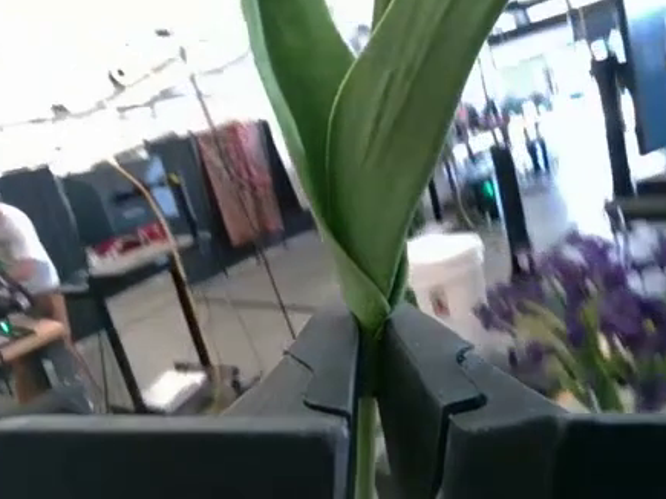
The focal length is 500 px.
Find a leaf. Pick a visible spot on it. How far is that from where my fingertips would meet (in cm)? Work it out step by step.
Where the fingertips would meet: at (371, 315), depth ≈ 11.0 cm
Leaf: at (408, 75), depth ≈ 8.4 cm
Forward = object depth - fingertip depth = 8.4 - 11.0 = -2.6 cm
Right of the fingertips ≈ 0.4 cm
Down from the fingertips ≈ -4.5 cm
Distance = √(forward² + right² + down²) = √((-2.6)² + 0.4² + (-4.5)²) = 5.2 cm
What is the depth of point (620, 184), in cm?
133.4
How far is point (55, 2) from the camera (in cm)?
333.9
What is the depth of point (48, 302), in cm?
236.5
